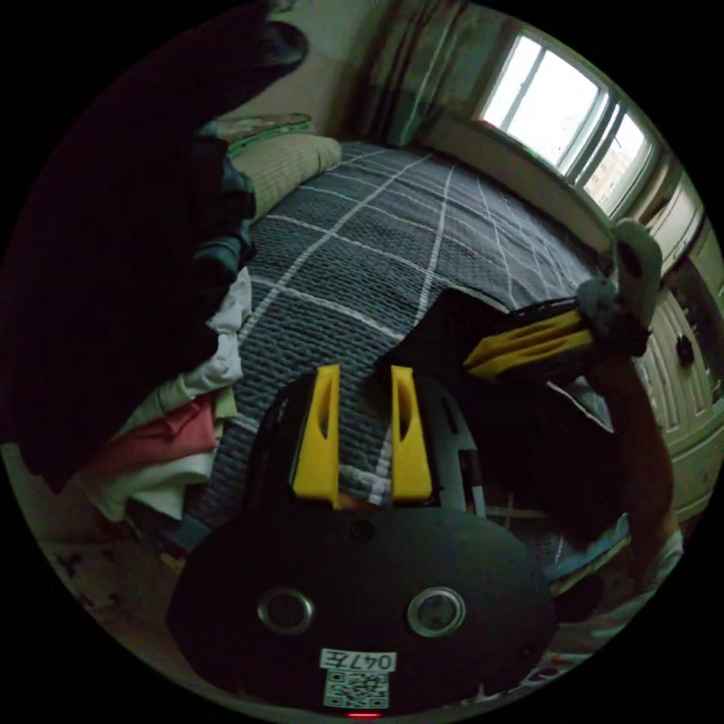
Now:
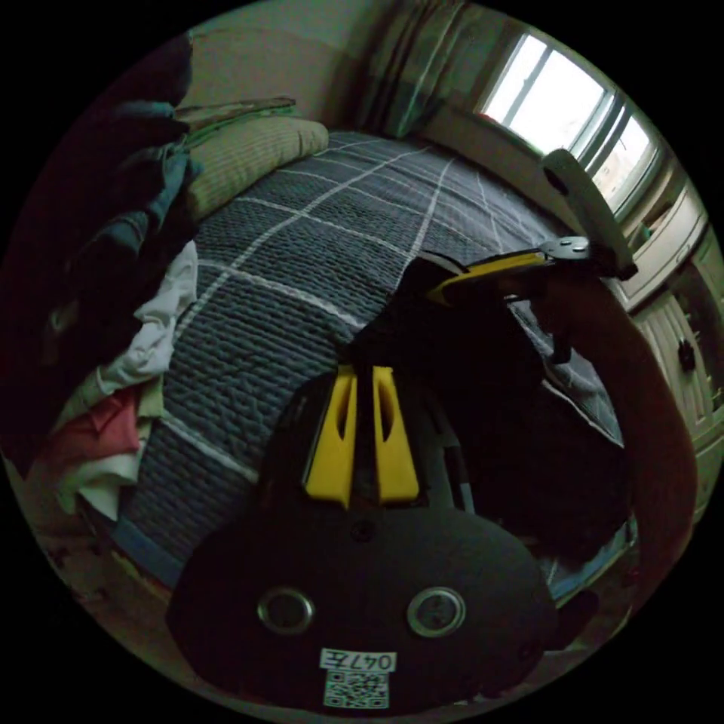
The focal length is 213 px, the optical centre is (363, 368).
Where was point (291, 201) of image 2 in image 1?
[319, 220]
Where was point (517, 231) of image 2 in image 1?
[518, 239]
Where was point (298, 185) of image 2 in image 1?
[322, 204]
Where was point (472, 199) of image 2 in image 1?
[476, 210]
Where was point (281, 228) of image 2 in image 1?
[317, 248]
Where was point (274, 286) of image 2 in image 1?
[322, 302]
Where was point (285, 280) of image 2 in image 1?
[330, 297]
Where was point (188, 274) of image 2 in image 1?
[243, 290]
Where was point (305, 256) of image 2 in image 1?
[343, 275]
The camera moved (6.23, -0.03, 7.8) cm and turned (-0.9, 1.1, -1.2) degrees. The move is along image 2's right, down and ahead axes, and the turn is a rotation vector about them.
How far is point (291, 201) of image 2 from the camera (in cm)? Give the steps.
In image 1: (319, 220)
Lens distortion: too large to triangulate
Depth ≈ 44.9 cm
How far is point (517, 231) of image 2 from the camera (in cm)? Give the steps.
In image 1: (518, 239)
Lens distortion: too large to triangulate
Depth ≈ 85.7 cm
